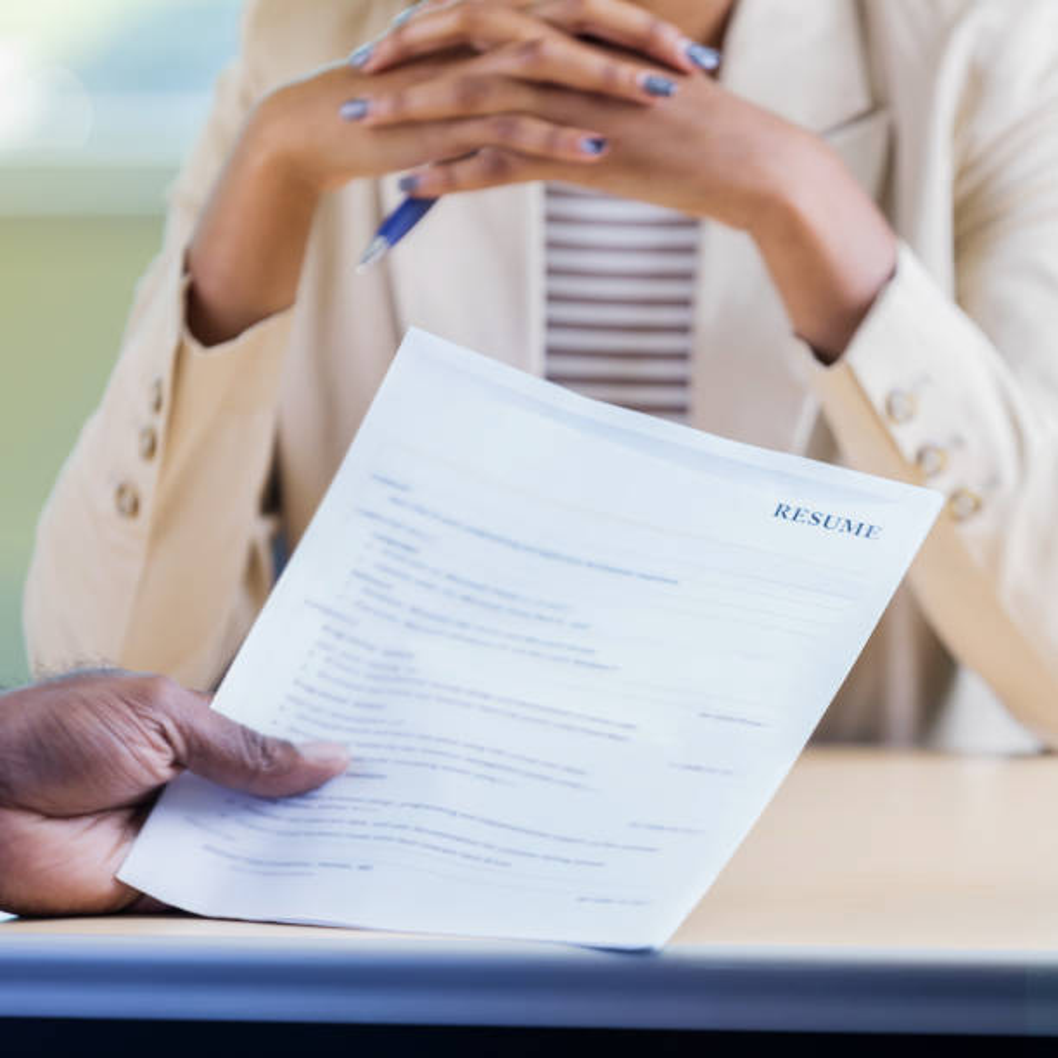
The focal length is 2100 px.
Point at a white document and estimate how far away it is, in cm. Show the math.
Location: (536, 662)
Opposite edges: (135, 884), (924, 490)
Size in the image = sqrt((924 - 135)^2 + (884 - 490)^2) = 882 px
Actual size: about 32.3 cm
Depth = focal length * actual size / size in the image = 2100 * 32.3 / 882 = 76.9 cm
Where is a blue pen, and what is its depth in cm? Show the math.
Location: (395, 230)
Opposite edges: (356, 270), (424, 199)
Size in the image = sqrt((424 - 356)^2 + (270 - 199)^2) = 98 px
Actual size: about 4.9 cm
Depth = focal length * actual size / size in the image = 2100 * 4.9 / 98 = 105.0 cm
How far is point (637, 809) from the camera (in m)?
0.764
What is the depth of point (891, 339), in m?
1.036
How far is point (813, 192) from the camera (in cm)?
105.3
